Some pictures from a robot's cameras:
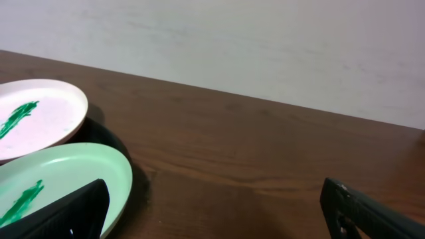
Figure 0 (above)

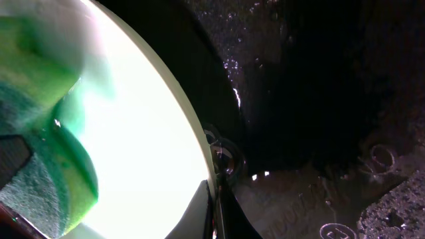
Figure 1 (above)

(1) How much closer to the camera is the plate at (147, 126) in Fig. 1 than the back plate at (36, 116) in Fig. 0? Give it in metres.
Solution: 0.249 m
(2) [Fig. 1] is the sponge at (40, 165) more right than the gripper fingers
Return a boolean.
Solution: false
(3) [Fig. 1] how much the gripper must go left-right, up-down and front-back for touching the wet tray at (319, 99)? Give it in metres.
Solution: 0.037 m right, 0.047 m up, 0.002 m back
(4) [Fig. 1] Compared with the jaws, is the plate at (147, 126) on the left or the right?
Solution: left
